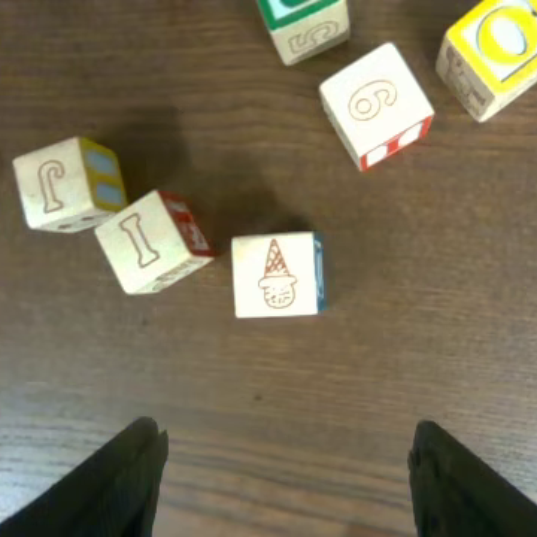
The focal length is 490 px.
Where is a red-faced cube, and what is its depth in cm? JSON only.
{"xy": [379, 109], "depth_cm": 16.6}
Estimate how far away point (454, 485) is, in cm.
7.1
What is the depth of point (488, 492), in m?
0.065
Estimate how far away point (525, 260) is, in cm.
18.5
